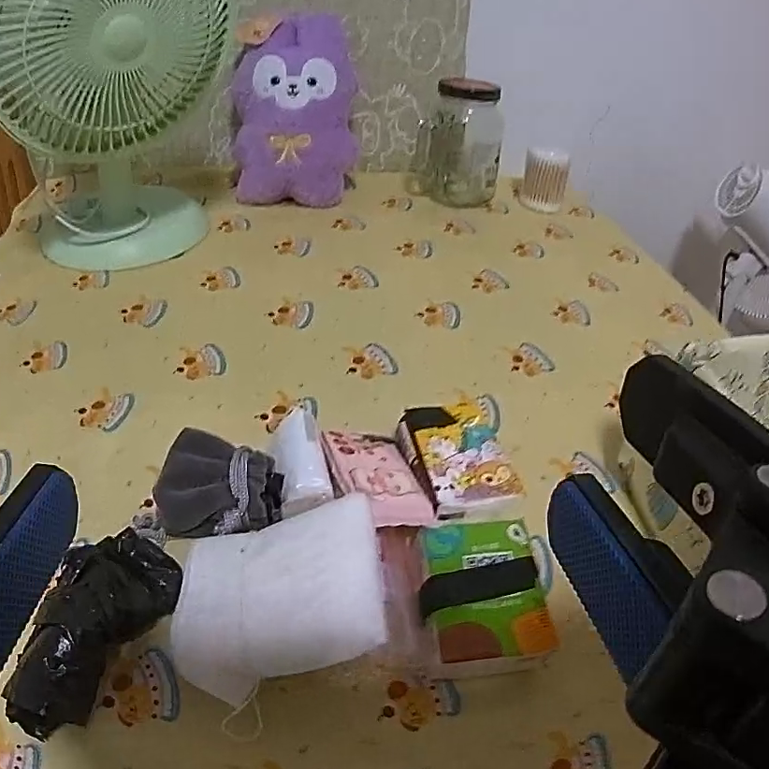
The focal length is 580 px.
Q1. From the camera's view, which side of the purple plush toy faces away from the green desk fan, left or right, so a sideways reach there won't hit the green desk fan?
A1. right

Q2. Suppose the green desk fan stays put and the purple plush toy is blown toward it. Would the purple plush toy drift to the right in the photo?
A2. no

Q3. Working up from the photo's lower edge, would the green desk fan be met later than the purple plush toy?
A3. yes

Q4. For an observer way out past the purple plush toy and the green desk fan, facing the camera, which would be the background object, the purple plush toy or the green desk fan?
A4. the green desk fan

